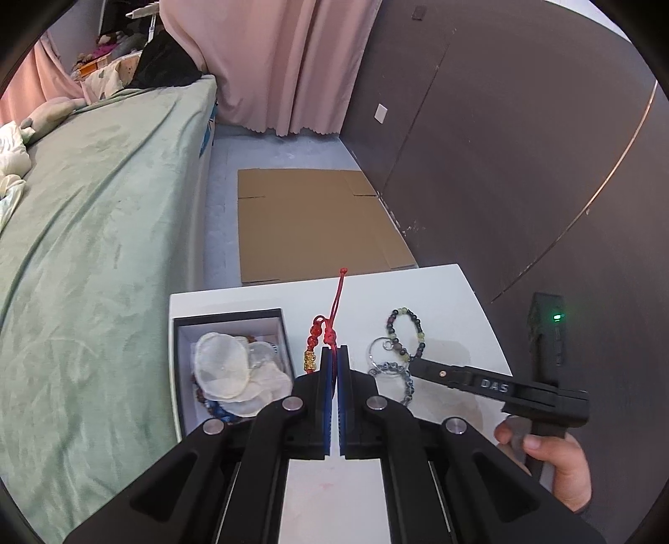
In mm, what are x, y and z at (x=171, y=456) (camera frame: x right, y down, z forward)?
(-46, 48, 49)

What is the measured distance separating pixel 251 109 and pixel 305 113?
12.79 inches

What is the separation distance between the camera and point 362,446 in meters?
0.067

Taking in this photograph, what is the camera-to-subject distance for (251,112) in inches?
47.53

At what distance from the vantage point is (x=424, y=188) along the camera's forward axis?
36.76 inches

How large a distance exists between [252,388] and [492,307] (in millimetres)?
765

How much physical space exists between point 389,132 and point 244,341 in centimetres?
120.1

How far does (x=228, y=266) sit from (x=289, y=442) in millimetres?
854

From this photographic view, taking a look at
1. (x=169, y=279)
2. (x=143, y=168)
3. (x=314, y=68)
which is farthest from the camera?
(x=314, y=68)

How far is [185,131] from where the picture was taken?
508 mm

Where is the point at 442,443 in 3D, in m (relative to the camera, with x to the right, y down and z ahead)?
(0.032, 0.047, 0.061)

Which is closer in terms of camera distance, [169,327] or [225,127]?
[169,327]

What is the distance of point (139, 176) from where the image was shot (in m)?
0.377

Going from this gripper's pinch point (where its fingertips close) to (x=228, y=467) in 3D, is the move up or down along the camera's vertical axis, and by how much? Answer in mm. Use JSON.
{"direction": "down", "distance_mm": 20}

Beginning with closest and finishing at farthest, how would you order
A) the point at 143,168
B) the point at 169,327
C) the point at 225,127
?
1. the point at 169,327
2. the point at 143,168
3. the point at 225,127

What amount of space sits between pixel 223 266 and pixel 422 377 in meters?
0.782

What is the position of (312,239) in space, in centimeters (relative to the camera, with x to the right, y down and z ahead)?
(-8.4, -18.0, 98.6)

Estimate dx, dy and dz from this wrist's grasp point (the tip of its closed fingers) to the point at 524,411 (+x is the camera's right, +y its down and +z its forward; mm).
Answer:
(146, 61, 9)

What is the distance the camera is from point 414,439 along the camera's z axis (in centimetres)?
6.2

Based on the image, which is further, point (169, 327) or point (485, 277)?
point (485, 277)

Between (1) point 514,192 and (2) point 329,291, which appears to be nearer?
(2) point 329,291

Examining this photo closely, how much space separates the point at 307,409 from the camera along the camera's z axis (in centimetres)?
8.0

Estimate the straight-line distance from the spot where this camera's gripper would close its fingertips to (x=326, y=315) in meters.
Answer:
0.180

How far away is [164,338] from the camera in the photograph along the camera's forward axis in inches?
10.07

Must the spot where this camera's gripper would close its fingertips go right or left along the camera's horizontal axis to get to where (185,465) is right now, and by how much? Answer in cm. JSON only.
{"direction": "left", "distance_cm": 4.2}

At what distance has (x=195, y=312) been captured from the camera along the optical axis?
0.878ft

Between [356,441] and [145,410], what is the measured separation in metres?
0.256
